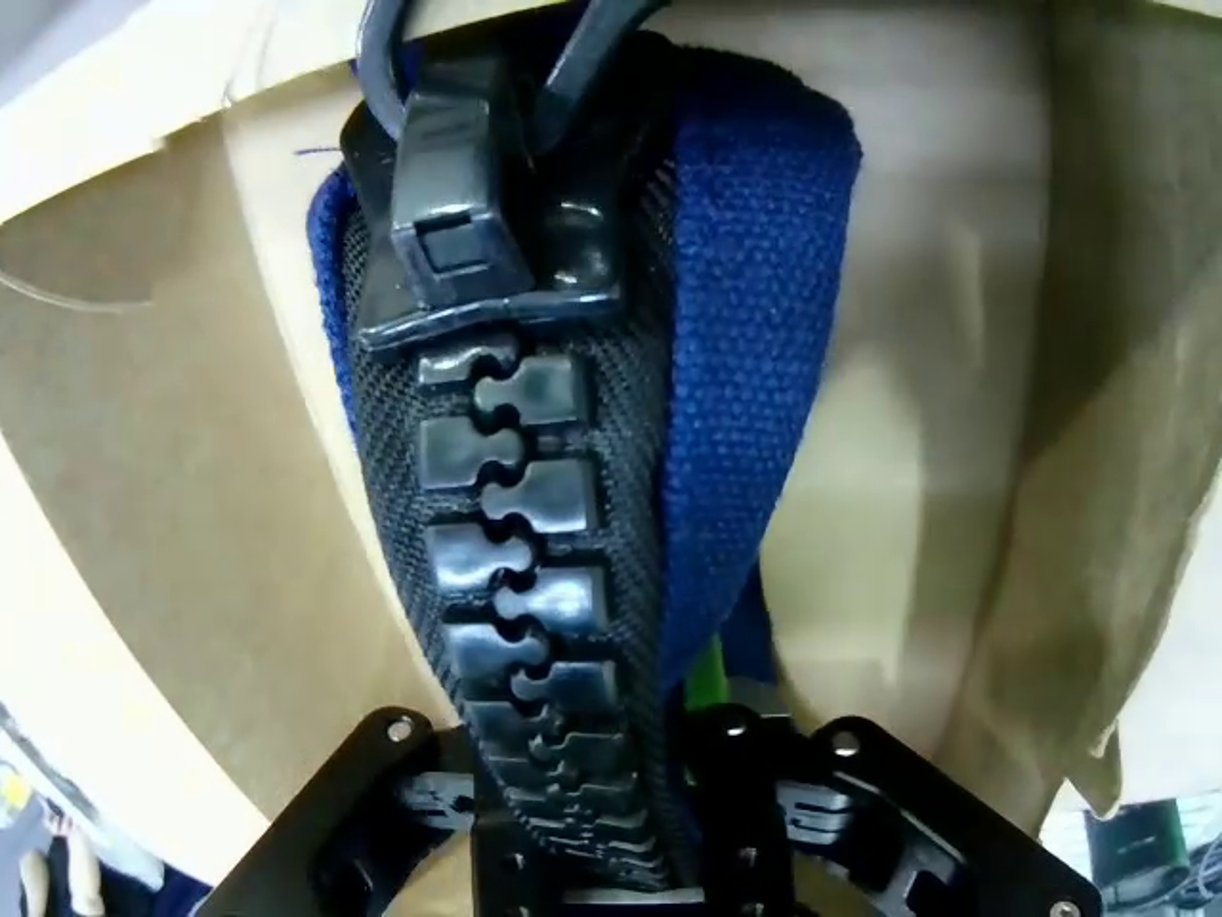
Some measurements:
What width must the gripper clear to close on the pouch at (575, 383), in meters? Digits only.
0.042
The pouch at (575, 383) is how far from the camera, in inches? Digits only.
2.3
